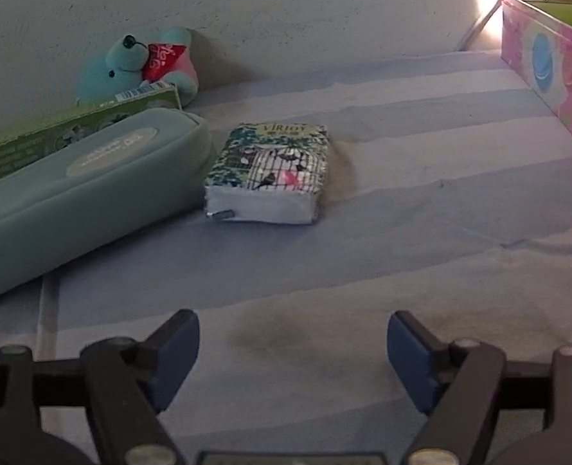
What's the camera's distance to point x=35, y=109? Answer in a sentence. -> The distance between the lens and point x=35, y=109 is 16.4 inches.
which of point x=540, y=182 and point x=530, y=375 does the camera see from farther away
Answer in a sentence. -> Between point x=540, y=182 and point x=530, y=375, the more distant from the lens is point x=540, y=182.
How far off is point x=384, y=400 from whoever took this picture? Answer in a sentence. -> The photo places point x=384, y=400 at a depth of 5.8 inches.
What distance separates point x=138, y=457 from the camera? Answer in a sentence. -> Measured from the camera, point x=138, y=457 is 2.5 inches away.
